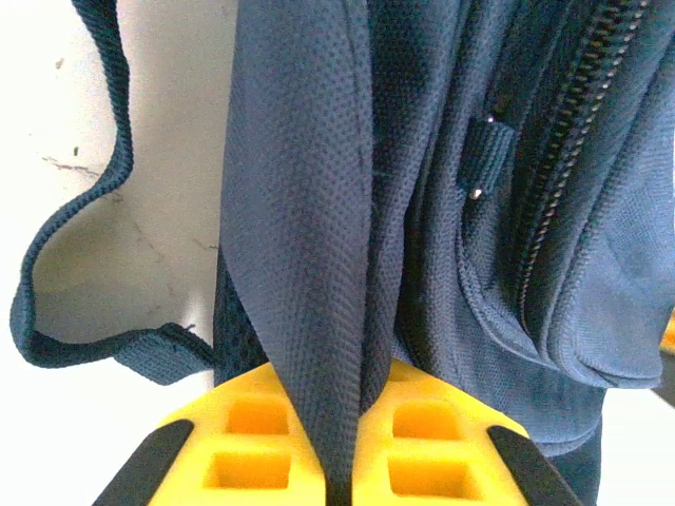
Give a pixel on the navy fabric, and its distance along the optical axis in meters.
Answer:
(306, 211), 0.058 meters

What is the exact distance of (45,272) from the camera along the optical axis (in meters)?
0.09

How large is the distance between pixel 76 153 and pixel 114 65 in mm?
21

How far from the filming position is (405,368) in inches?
3.27

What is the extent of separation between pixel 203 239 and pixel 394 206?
6.6 cm

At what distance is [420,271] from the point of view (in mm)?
93

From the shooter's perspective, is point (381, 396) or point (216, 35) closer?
point (381, 396)

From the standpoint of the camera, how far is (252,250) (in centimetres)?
6.4

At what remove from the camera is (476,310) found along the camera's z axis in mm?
111

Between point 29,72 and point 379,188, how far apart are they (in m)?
0.08

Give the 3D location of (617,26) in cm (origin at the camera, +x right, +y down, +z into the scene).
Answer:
(5.6, -4.5, 8.1)

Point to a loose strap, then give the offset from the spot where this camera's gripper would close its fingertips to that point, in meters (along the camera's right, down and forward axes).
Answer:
[23, 316], offset (-0.070, -0.016, -0.006)

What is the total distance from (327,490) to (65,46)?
0.328ft

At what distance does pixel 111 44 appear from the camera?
0.295 feet

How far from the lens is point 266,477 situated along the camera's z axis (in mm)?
61

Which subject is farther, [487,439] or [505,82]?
[505,82]

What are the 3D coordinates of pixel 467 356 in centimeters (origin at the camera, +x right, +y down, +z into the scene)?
(3.8, 3.0, 11.6)

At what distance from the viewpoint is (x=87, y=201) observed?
3.65 inches

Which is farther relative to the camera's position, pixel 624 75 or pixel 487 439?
pixel 624 75

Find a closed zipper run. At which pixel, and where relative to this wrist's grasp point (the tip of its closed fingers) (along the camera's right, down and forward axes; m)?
[559,158], offset (0.051, -0.051, -0.001)
